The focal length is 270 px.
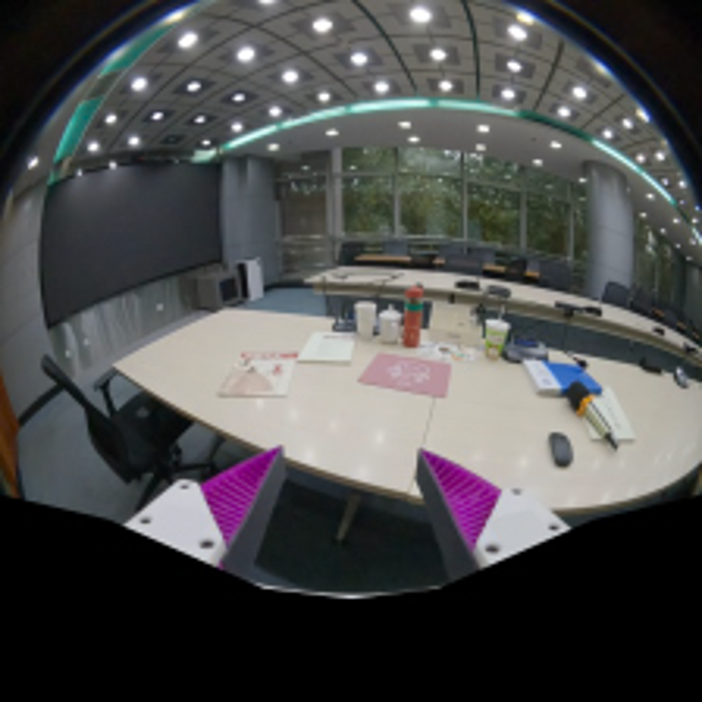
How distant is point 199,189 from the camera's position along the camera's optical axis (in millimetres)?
3601

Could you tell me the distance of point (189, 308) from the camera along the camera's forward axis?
4.21 m

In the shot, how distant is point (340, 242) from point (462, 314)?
4872 millimetres

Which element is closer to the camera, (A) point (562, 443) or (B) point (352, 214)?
(A) point (562, 443)

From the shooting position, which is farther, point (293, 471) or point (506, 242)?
point (506, 242)

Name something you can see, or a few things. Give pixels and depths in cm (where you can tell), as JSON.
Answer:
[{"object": "black chair", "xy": [101, 434]}, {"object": "long light table", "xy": [346, 415], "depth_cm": 66.3}, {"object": "pink sheet", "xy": [405, 374], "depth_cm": 83.5}, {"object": "small dark mouse", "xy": [562, 449], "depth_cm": 44.5}]

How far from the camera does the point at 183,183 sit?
326.7cm

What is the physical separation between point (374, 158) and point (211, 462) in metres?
5.72

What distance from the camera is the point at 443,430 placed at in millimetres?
593

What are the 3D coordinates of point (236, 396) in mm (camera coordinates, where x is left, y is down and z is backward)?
(330, 133, -734)

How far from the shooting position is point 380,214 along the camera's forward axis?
5084mm

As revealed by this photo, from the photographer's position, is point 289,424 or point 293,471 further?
point 293,471

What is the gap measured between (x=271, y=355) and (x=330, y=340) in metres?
0.24

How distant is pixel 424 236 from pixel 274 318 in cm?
462.4

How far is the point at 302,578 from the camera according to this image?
2.605 ft

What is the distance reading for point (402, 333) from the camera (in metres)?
1.04

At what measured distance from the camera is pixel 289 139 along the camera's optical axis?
3596 millimetres

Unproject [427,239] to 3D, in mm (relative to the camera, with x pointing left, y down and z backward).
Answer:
(-1530, -2214, -5050)
